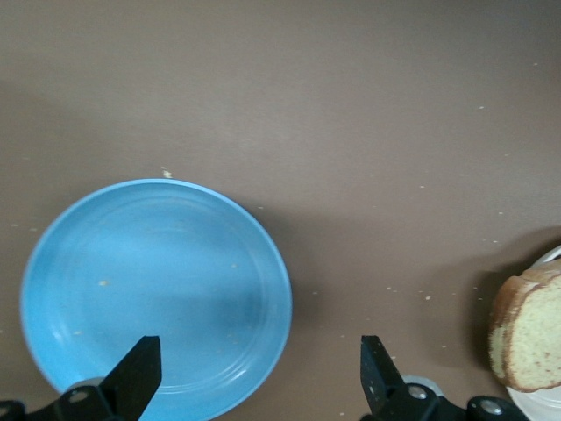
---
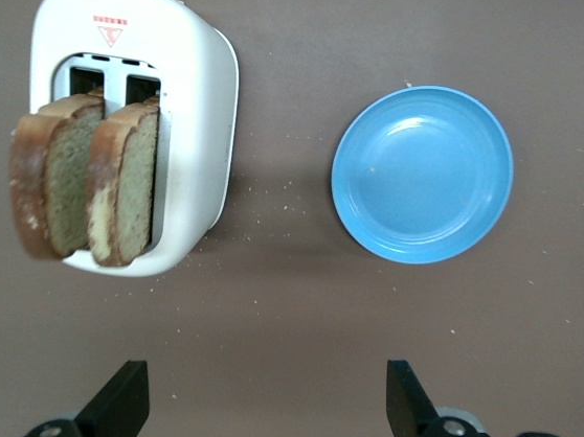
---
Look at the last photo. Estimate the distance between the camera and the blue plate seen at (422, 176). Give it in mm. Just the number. 461
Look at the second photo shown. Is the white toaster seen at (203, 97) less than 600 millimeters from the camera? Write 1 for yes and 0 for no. 1
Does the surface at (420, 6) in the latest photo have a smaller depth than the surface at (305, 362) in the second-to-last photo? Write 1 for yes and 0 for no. 0
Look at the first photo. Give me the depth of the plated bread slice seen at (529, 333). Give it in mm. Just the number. 271
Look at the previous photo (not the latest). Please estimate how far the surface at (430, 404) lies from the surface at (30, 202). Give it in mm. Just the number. 298
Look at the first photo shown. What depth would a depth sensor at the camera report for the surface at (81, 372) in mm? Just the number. 266
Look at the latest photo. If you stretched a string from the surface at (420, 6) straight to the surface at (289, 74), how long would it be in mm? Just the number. 154
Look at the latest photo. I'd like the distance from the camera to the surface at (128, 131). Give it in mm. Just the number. 243
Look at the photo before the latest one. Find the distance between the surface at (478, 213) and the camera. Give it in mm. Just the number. 305
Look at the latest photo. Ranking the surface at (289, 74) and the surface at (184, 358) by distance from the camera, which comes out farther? surface at (184, 358)
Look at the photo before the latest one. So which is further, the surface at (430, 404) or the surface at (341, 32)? surface at (341, 32)
